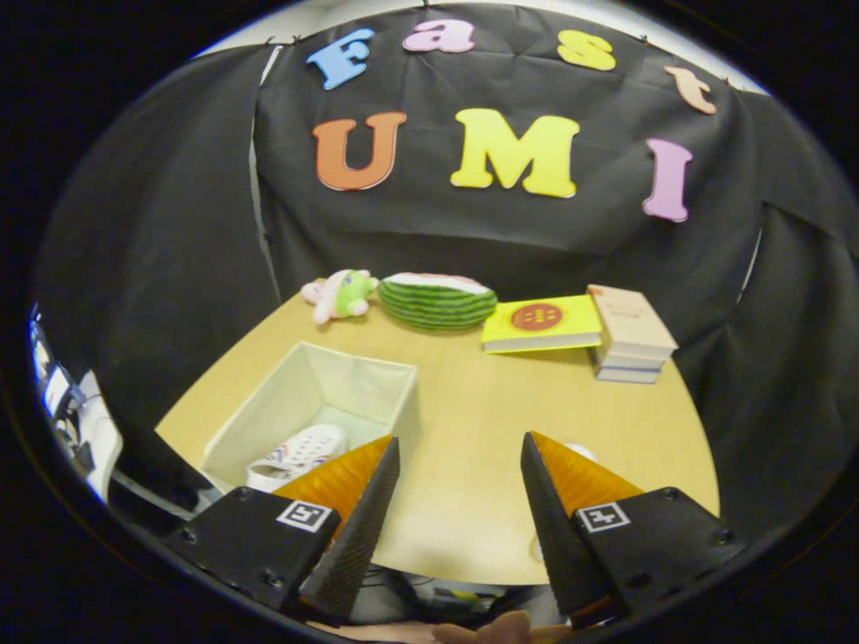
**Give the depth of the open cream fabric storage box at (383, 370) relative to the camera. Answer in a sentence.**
The distance between the lens and the open cream fabric storage box at (383, 370) is 36.1 cm.

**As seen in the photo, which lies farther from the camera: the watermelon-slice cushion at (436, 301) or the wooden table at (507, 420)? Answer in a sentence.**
When the watermelon-slice cushion at (436, 301) and the wooden table at (507, 420) are compared by camera distance, the farther is the watermelon-slice cushion.

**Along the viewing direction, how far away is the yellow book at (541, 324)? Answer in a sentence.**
Along the camera's viewing axis, the yellow book at (541, 324) is 63.3 cm out.

